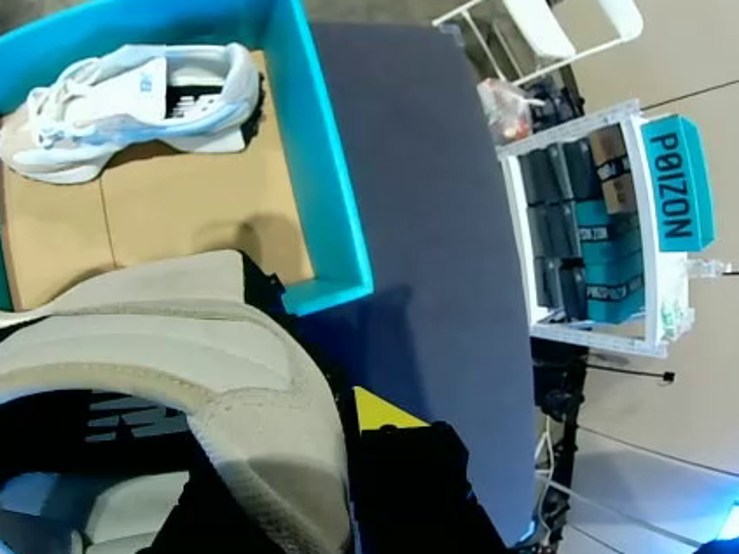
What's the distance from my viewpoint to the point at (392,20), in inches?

51.6

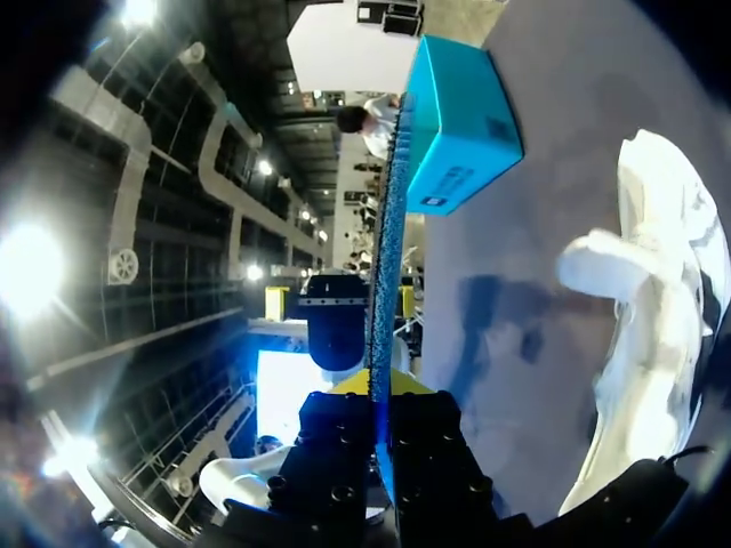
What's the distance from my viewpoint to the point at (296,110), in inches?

235.1

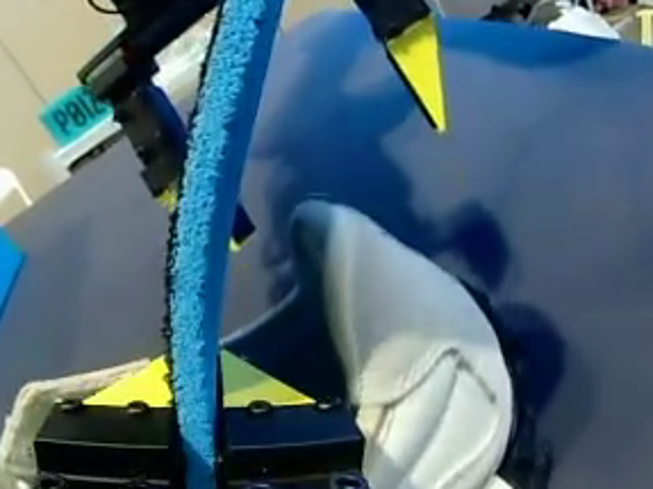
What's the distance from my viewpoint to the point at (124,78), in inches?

6.9

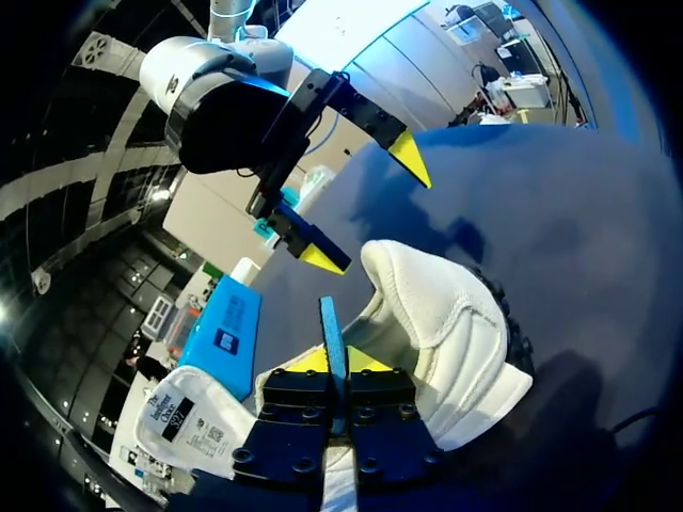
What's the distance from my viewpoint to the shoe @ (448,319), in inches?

2.9

